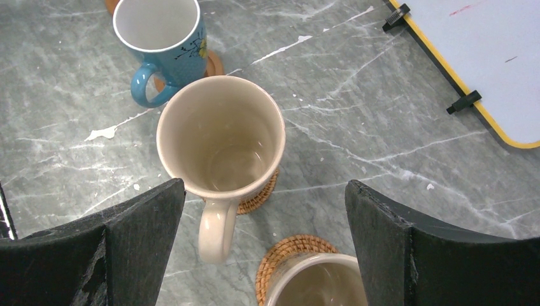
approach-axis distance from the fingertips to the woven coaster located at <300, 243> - 4.1 centimeters.
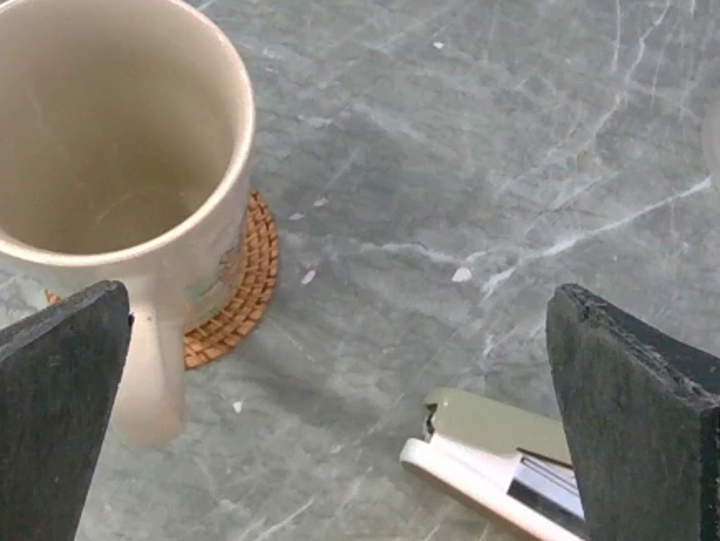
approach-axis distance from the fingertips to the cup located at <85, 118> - 11.6 centimeters.
